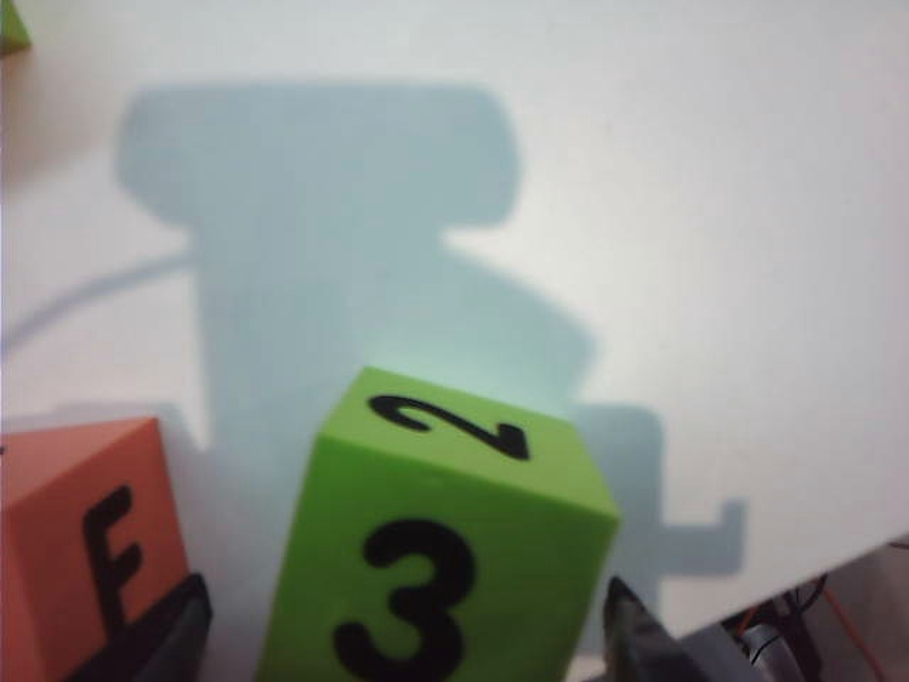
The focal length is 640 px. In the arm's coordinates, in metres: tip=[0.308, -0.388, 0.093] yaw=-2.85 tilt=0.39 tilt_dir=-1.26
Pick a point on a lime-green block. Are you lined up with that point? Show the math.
Lime-green block: pixel (456, 522)
Spot straight below the gripper: (408, 575)
Error right in the image ~ 0.008 m
Error up in the image ~ 0.009 m
Image right, in the arm's axes = (cos(yaw), sin(yaw)) = (cos(-2.85), sin(-2.85)) = (-0.958, -0.287)
Image up, in the arm's axes = (-sin(yaw), cos(yaw)) = (0.287, -0.958)
Move = error right * image right + error up * image up = 0.008 * (-0.958, -0.287) + 0.009 * (0.287, -0.958) = (-0.005, -0.011) m
New position = tip + move = (0.308, -0.388) + (-0.005, -0.011) = (0.303, -0.399) m
Length of the move = sqrt((-0.005)**2 + (-0.011)**2) = 0.012 m
Lined up (within 0.02 m)? 0.012 < 0.02, so yes
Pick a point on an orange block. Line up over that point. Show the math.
Orange block: pixel (93, 543)
Spot straight below the gripper: (408, 575)
Error right in the image ~ -0.057 m
Error up in the image ~ -0.002 m
Image right, in the arm's axes = (cos(yaw), sin(yaw)) = (cos(-2.85), sin(-2.85)) = (-0.958, -0.287)
Image up, in the arm's axes = (-sin(yaw), cos(yaw)) = (0.287, -0.958)
Move = error right * image right + error up * image up = -0.057 * (-0.958, -0.287) + (-0.002) * (0.287, -0.958) = (0.054, 0.018) m
New position = tip + move = (0.308, -0.388) + (0.054, 0.018) = (0.362, -0.370) m
Length of the move = sqrt(0.054**2 + 0.018**2) = 0.057 m
Already lined up (within 0.02 m)? 0.057 >= 0.02, so no
